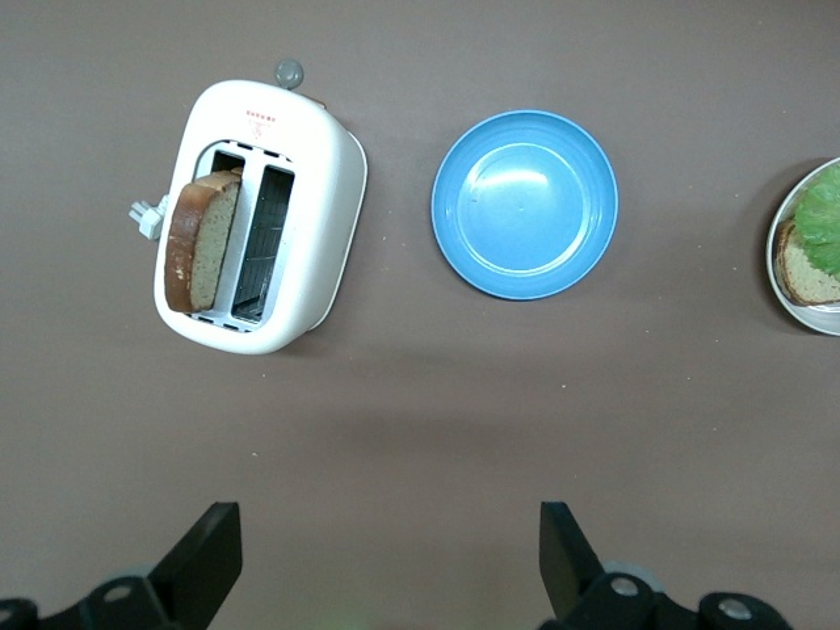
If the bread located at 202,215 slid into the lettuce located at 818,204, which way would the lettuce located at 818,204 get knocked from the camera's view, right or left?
Right

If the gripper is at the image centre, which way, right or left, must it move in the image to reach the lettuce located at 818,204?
Right

